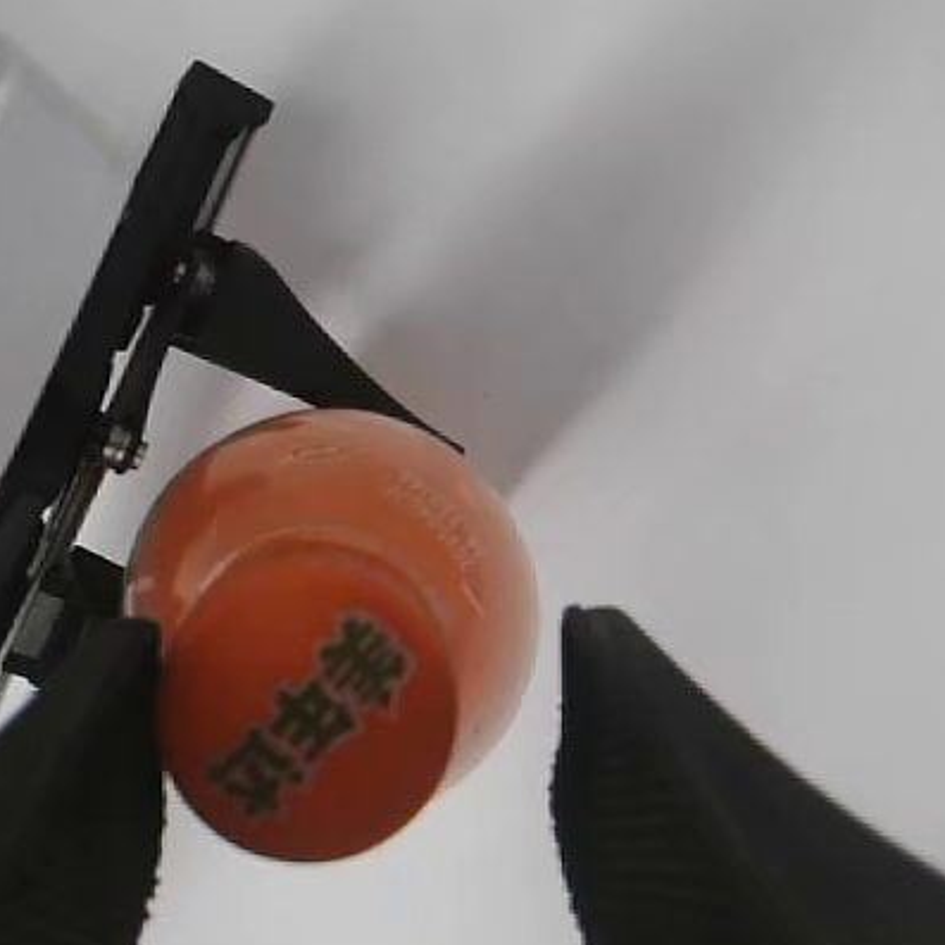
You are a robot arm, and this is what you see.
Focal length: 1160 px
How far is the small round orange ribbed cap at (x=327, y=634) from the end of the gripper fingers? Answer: 16 mm
